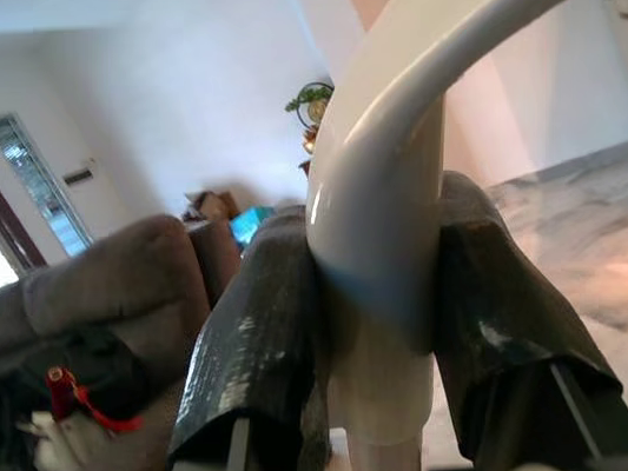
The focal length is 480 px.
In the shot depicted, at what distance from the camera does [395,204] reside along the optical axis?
0.206ft

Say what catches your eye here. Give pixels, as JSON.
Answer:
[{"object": "dustpan handle", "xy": [394, 171]}]

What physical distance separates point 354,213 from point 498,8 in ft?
0.15

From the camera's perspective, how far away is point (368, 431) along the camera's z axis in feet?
0.34

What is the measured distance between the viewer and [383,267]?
6.8 cm

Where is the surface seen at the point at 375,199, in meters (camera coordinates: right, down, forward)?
(0.008, -0.005, 0.062)

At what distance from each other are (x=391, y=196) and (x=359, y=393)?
0.05m

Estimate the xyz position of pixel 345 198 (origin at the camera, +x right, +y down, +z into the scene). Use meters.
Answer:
(0.004, -0.005, 0.064)

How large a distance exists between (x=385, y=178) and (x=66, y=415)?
1.20m

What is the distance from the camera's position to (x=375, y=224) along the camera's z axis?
64 millimetres

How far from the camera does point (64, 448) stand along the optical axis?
3.520ft

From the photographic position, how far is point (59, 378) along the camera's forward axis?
92.6 centimetres

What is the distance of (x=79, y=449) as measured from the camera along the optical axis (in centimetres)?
107.9

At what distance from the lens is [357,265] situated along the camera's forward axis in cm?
7.0

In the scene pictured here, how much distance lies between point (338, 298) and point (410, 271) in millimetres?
13
